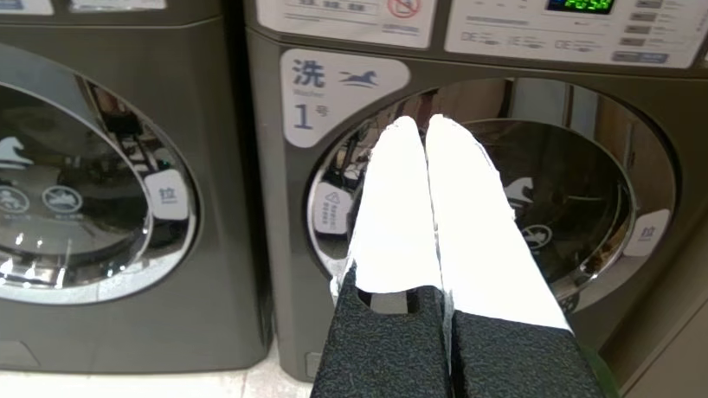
**Distance of point column 702, row 192 from the lens?**
About 757 mm.

**Distance of point column 269, row 131 from the lens?**
About 721 mm.

**Distance of point column 378, row 55 from the lens?**
About 603 mm.

**Distance of point column 428, row 52 from the lens?**
About 594 mm.

